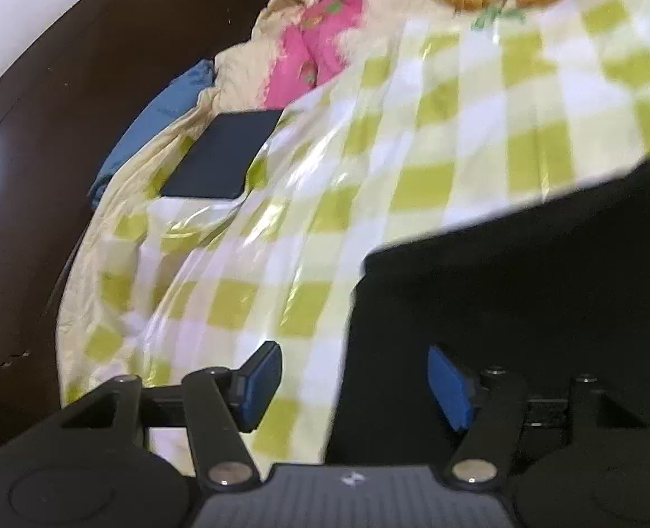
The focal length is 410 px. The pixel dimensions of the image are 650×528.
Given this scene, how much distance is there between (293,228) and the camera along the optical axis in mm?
481

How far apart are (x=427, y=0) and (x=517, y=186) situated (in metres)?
0.526

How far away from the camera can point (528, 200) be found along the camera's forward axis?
27.6 cm

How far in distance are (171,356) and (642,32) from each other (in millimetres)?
653

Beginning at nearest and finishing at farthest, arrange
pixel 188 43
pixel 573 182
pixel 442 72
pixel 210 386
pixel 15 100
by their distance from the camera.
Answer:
pixel 210 386
pixel 573 182
pixel 442 72
pixel 15 100
pixel 188 43

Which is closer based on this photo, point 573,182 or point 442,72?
point 573,182

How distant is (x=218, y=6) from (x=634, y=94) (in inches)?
51.65

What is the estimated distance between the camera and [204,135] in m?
0.768

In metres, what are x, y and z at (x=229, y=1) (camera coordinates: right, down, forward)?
(-0.337, -0.880, 1.183)

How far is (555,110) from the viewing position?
28.3 cm

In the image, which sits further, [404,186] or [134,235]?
[134,235]

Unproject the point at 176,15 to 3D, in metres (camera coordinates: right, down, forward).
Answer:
(-0.471, -0.761, 1.064)

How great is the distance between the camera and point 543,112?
29.1cm

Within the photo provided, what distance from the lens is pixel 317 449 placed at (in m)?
0.306

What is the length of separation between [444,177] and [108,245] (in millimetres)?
513

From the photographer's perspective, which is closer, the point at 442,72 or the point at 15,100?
the point at 442,72

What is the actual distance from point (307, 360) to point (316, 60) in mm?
616

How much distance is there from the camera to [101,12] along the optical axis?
36.13 inches

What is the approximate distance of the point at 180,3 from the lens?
1.077 m

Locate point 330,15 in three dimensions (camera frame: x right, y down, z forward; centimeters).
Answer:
(0.6, -56.4, 83.0)

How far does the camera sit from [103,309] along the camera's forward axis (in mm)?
628

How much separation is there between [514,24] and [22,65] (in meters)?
1.104

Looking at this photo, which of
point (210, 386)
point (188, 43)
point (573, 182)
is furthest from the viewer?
point (188, 43)
